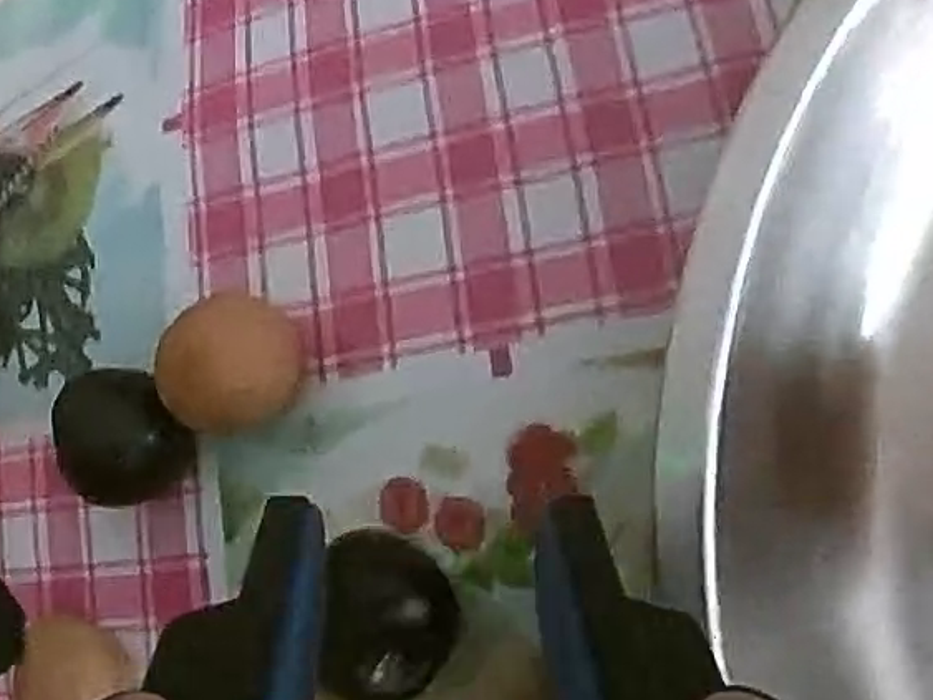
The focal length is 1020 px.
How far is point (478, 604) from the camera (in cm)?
16.1
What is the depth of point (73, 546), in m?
0.193
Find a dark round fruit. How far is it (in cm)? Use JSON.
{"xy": [123, 447], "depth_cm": 17.5}
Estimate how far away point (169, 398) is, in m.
0.173
